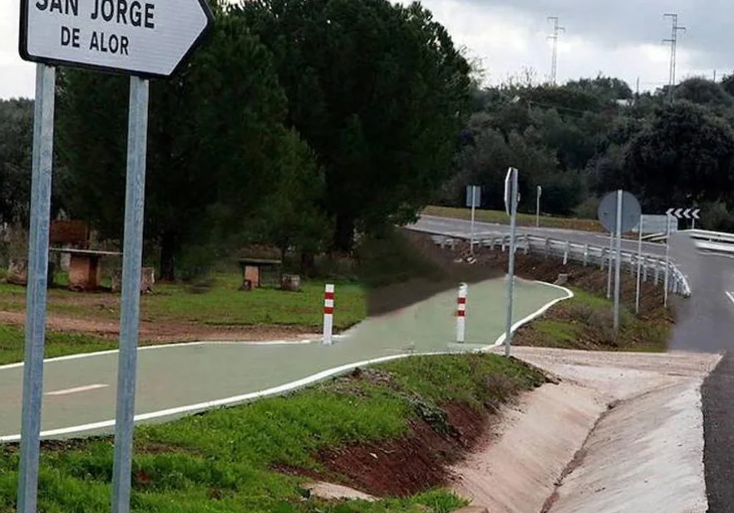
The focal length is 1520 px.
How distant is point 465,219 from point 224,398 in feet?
196

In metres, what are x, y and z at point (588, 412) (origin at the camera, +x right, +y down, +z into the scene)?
(3.26, 2.30, 22.36)

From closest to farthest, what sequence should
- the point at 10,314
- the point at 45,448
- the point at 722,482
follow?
the point at 45,448 < the point at 722,482 < the point at 10,314

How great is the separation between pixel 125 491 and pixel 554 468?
10809mm

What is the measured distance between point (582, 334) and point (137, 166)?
2687 cm

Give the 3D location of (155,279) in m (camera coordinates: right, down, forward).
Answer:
(-5.31, 0.57, 38.23)

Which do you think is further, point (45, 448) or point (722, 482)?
point (722, 482)

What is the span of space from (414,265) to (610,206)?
6227mm

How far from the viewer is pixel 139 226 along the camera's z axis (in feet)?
25.4

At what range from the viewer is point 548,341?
31.2 metres

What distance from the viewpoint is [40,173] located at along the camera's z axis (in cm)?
707

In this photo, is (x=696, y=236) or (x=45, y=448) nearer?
(x=45, y=448)

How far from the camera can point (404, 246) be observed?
27.4 m

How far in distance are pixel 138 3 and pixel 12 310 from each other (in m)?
19.2

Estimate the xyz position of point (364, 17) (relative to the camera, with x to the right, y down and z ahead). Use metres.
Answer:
(-0.08, -7.71, 49.11)

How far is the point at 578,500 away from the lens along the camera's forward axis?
15.7 m

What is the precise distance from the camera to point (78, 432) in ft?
39.1

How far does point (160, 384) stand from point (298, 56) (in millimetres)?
32937

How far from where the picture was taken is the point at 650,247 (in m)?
68.7

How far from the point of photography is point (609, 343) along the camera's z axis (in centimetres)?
3416

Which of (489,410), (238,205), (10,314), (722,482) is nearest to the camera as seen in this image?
(722,482)

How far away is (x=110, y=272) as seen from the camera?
1499 inches

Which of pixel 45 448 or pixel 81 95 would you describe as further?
pixel 81 95
